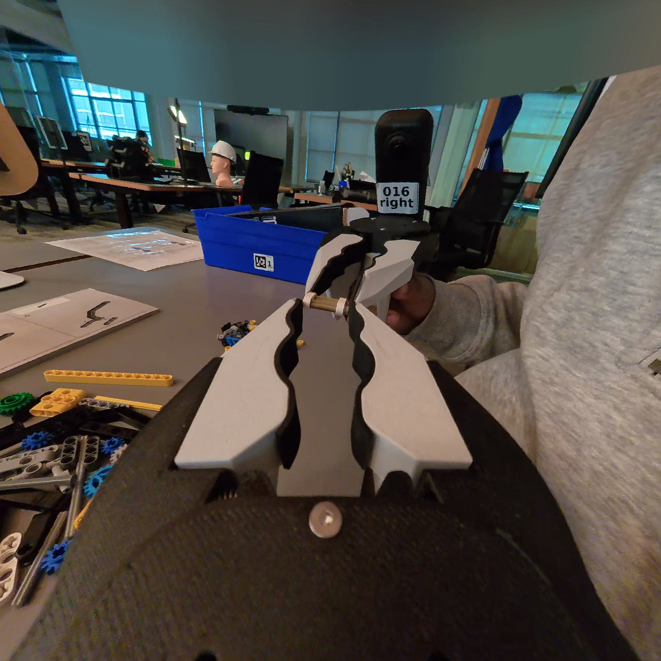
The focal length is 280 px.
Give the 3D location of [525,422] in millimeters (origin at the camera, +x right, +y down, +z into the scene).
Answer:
(117, 55, 166)

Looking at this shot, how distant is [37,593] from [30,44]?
8640mm

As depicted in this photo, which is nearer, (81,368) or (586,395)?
(586,395)

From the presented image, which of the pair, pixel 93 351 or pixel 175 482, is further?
pixel 93 351

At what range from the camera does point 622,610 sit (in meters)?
0.098

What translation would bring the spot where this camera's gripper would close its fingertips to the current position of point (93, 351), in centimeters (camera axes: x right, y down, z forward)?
(-24.2, 3.6, 13.1)

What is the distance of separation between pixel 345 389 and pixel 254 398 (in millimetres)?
204

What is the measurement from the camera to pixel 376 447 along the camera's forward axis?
0.232ft

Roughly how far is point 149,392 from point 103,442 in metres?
0.054

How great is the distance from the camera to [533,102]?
4.299 meters

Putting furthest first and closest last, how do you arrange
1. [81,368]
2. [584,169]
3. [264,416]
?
1. [81,368]
2. [584,169]
3. [264,416]

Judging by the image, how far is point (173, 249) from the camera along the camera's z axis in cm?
63.2

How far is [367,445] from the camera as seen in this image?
7.3cm

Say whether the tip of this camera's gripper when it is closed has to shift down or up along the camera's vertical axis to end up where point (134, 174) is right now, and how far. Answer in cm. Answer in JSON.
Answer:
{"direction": "up", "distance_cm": 116.3}

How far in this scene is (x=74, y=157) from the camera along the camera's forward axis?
153.10 inches

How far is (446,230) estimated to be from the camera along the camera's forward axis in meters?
2.359

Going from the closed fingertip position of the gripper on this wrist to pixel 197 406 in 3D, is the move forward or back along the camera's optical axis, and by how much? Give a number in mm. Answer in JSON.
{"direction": "back", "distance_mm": 76}

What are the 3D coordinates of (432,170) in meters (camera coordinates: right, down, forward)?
(1.745, -2.734, 4.741)

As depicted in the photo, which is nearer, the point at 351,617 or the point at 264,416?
the point at 351,617

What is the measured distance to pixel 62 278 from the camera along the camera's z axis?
430mm

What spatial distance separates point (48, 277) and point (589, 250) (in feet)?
2.085

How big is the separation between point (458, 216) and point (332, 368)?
2392 mm

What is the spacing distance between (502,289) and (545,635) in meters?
0.311

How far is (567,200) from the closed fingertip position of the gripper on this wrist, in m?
0.170

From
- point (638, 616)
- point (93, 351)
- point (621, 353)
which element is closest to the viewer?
point (638, 616)

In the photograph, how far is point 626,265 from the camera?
0.426 feet

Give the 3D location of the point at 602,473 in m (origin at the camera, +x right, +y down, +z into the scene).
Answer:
(0.117, 0.061, 0.119)
